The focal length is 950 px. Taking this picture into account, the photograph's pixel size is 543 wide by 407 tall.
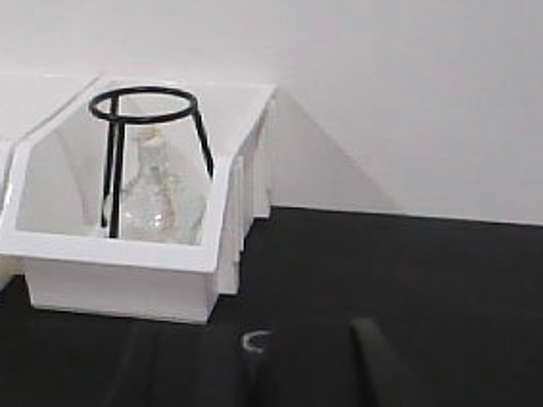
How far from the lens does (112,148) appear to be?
69.1 cm

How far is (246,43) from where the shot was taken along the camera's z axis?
0.79 m

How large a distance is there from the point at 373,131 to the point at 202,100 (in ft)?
0.48

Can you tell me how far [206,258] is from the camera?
2.020ft

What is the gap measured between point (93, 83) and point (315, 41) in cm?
19.6

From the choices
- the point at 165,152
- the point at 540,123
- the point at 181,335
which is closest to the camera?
the point at 181,335

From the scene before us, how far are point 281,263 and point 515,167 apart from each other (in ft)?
0.71

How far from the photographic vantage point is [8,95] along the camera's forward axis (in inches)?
32.97

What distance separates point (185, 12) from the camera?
792 millimetres

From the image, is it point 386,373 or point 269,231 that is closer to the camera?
point 386,373

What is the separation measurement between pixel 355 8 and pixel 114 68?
8.53 inches

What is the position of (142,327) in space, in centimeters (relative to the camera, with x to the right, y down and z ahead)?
(-8.7, 8.4, 65.3)

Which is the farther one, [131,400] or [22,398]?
[22,398]

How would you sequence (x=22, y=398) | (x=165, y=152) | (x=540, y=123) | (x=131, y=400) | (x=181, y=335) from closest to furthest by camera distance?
(x=131, y=400)
(x=22, y=398)
(x=181, y=335)
(x=165, y=152)
(x=540, y=123)

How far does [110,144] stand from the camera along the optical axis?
690mm

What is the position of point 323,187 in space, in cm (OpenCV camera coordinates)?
(4.5, -1.4, 83.3)

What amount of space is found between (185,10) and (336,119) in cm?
15.8

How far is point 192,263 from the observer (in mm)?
616

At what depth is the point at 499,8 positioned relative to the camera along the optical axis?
0.75m

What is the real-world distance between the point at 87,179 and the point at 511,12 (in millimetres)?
362

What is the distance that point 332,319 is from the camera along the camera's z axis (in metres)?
0.67

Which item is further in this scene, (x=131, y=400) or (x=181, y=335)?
(x=181, y=335)

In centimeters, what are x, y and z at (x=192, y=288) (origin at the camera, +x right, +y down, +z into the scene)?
(-5.3, 5.7, 64.3)
